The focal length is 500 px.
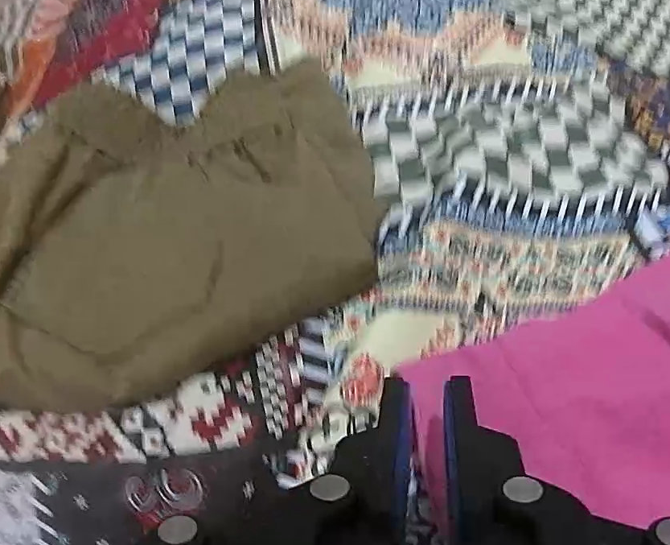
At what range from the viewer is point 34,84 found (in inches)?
16.22

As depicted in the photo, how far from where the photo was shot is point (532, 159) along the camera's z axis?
23.3 centimetres

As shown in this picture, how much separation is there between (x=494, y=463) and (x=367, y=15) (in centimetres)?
31.4

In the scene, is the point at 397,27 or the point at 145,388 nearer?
the point at 145,388

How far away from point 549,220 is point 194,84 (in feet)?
0.864

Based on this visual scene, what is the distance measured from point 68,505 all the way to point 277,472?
0.107 meters

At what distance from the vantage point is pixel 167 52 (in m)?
0.339

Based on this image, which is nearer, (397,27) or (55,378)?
(55,378)

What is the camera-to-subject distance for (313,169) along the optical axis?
223 mm

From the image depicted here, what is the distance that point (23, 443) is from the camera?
0.198m

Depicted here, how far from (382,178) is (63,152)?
18.2 cm

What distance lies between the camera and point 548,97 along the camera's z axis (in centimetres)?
26.9

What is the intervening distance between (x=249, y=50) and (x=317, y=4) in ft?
0.200

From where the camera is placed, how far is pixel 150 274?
0.220 m

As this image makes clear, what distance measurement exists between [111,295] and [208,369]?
2.42 inches

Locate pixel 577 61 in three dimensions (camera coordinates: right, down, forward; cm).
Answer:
(16.0, -14.6, 28.6)

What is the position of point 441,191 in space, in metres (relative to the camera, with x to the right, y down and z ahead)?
(0.045, -0.035, 0.206)

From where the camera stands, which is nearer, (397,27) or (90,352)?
(90,352)

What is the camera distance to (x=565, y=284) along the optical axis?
0.661ft

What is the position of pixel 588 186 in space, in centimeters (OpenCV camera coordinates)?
(12.8, -4.5, 22.7)

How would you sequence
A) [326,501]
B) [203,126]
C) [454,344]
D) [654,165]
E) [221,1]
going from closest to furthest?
[326,501]
[454,344]
[654,165]
[203,126]
[221,1]

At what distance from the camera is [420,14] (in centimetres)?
30.3

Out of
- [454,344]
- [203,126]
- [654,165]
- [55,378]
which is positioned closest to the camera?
[454,344]
